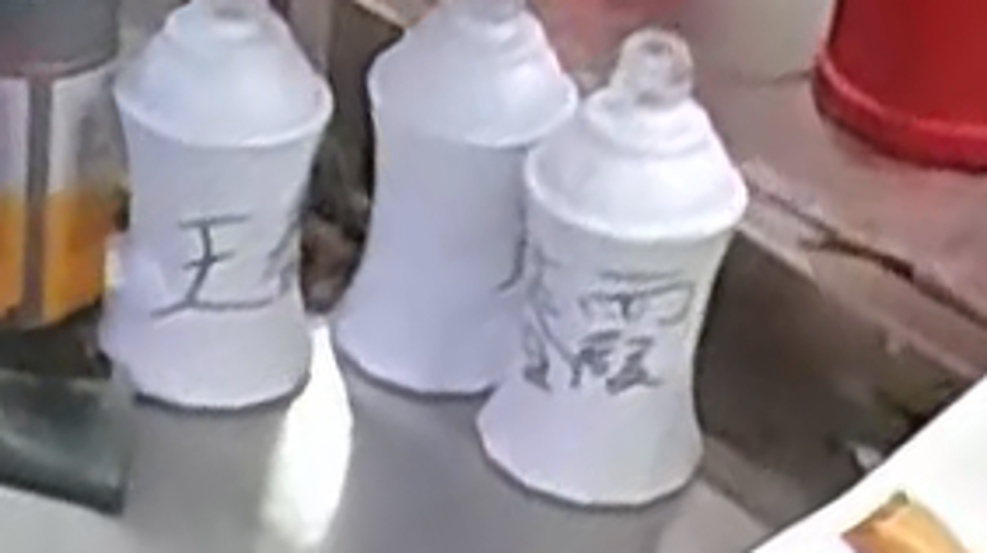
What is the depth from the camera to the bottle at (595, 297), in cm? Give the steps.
Edges: (669, 32), (574, 507)
True size parallel to the image plane ~ 12.6 cm
Apparent size = sqrt((669 - 574)**2 + (507 - 32)**2) = 484 px
Focal length ~ 2180 px
Distance = focal length * true size / apparent size = 2180 * 12.6 / 484 = 56.8 cm
